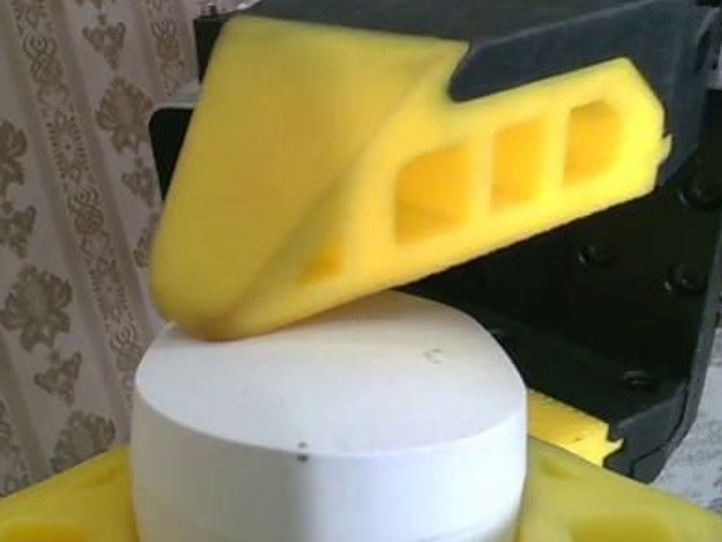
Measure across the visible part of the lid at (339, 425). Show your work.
True size: about 3.9 cm
Edge pixels: (132, 458), (525, 397)
Apparent size = sqrt((525 - 132)^2 + (458 - 397)^2) = 398 px
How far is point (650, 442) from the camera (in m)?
0.12
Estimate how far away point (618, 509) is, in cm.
6.9
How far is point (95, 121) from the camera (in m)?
0.66
